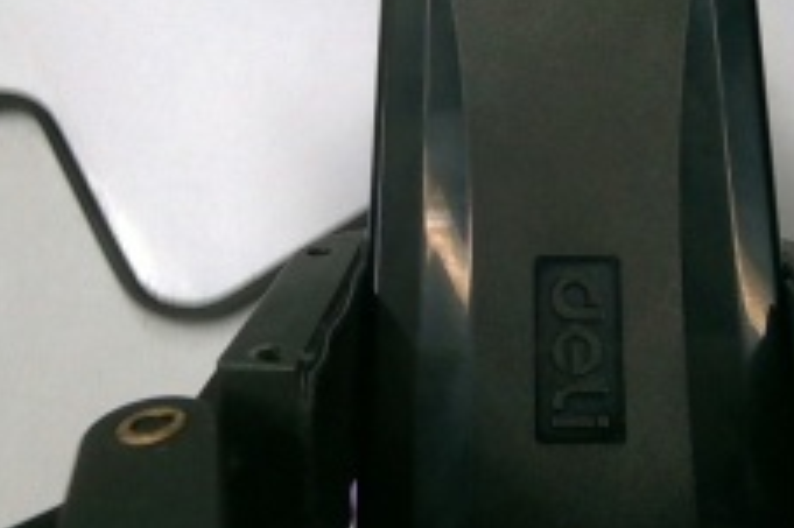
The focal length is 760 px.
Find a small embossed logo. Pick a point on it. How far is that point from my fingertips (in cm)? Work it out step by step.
Where the fingertips would meet: pixel (545, 275), depth ≈ 11.2 cm
Small embossed logo: pixel (582, 379), depth ≈ 7.5 cm
Forward = object depth − fingertip depth = 7.5 − 11.2 = -3.7 cm
Right of the fingertips ≈ 0.1 cm
Down from the fingertips ≈ 0.8 cm
Total distance = √(forward² + right² + down²) = √((-3.7)² + 0.1² + 0.8²) = 3.8 cm
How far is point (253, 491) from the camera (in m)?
0.064
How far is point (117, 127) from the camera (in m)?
0.178
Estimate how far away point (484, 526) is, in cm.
7.2
